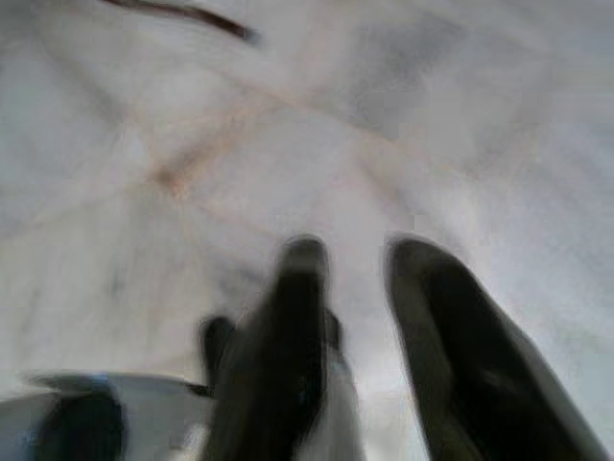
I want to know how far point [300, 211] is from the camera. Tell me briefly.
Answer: Maybe 67.1 cm.
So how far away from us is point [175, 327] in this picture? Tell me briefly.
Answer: It's about 66.6 cm away.
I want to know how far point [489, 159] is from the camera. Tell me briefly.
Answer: I'd say 65.1 cm.
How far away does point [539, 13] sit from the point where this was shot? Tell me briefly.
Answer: I'd estimate 78.8 cm.
